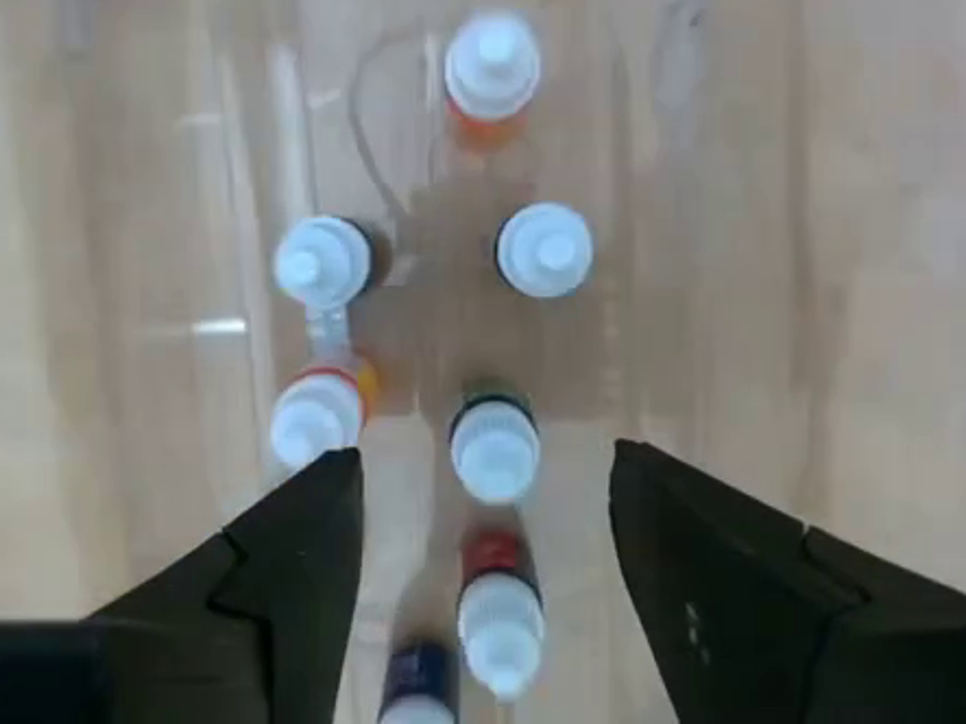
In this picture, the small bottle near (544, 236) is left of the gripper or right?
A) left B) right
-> B
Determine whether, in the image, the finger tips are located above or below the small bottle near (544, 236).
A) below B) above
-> A
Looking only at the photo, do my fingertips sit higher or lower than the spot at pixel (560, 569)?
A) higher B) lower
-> A
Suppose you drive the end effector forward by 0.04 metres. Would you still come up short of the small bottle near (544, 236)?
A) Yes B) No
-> B
